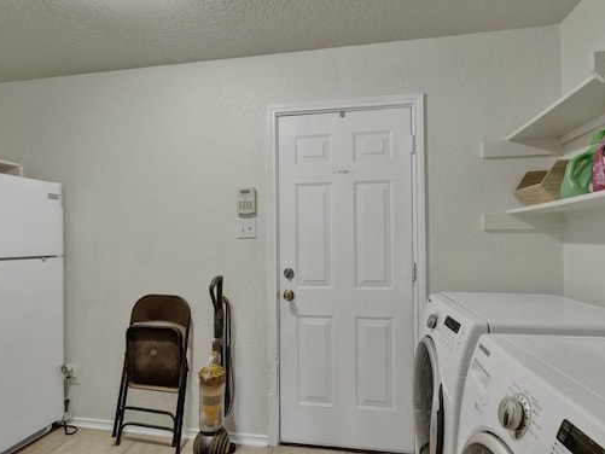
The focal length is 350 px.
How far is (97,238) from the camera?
2409 millimetres

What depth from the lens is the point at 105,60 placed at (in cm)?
229

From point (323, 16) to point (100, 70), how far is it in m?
1.57

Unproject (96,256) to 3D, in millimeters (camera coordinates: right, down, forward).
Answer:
(-1392, 203, 2405)

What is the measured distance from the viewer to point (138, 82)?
238 centimetres

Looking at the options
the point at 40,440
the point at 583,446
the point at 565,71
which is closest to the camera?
the point at 583,446

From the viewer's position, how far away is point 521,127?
1.81 m

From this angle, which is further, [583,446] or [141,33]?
[141,33]

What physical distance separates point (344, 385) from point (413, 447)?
50 centimetres

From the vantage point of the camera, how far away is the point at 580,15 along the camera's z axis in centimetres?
170

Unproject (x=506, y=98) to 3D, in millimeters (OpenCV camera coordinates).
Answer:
(1128, -708, 1926)

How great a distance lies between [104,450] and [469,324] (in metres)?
2.22

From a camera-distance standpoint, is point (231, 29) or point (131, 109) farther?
point (131, 109)

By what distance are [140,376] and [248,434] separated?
0.76m

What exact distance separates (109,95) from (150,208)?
815 millimetres

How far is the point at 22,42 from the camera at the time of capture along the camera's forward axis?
6.88 ft

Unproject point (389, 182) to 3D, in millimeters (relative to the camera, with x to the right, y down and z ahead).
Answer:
(505, -253, 2023)

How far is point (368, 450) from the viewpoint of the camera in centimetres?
198

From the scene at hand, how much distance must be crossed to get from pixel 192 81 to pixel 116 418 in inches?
85.3

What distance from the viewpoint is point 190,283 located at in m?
2.26

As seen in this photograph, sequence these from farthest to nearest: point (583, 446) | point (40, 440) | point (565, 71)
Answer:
point (40, 440) → point (565, 71) → point (583, 446)

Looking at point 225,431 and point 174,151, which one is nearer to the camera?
point 225,431

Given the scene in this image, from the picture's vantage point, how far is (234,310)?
7.14ft
